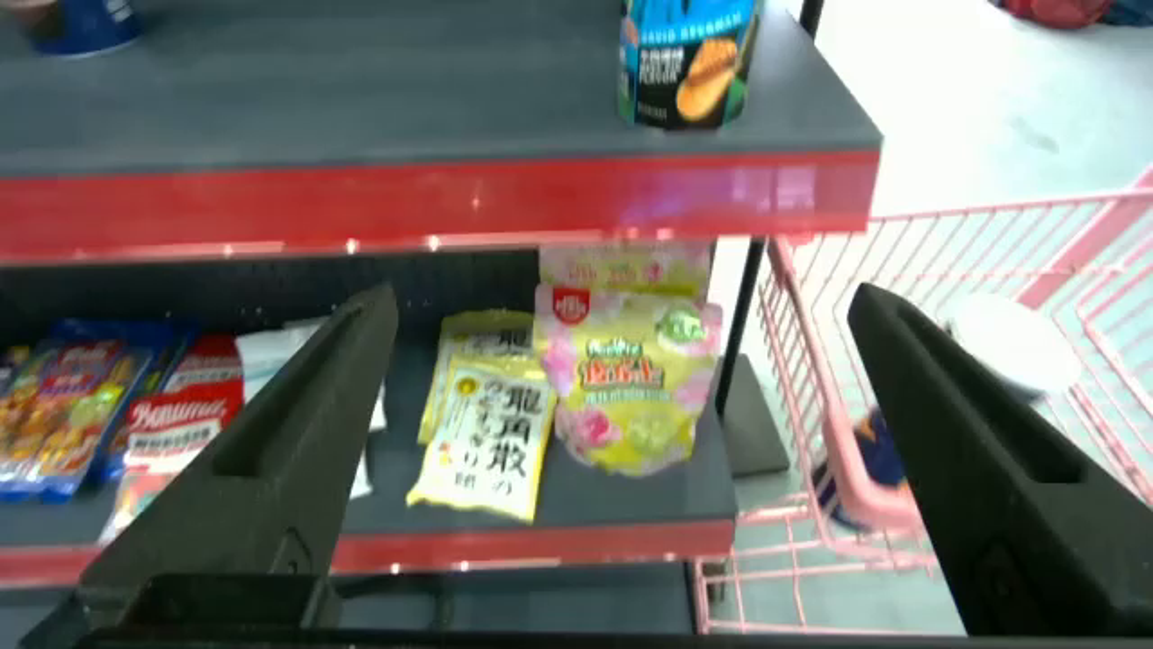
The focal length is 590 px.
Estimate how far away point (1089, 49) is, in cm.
256.1
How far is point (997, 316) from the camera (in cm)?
35.2
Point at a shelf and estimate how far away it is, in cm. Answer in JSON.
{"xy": [433, 190], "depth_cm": 28.1}
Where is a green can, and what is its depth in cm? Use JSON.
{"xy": [685, 63], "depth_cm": 26.4}
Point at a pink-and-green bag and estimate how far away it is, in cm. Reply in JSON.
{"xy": [631, 370], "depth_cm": 55.2}
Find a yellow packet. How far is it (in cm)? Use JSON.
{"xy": [483, 433], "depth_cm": 63.7}
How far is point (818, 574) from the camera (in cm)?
102.2
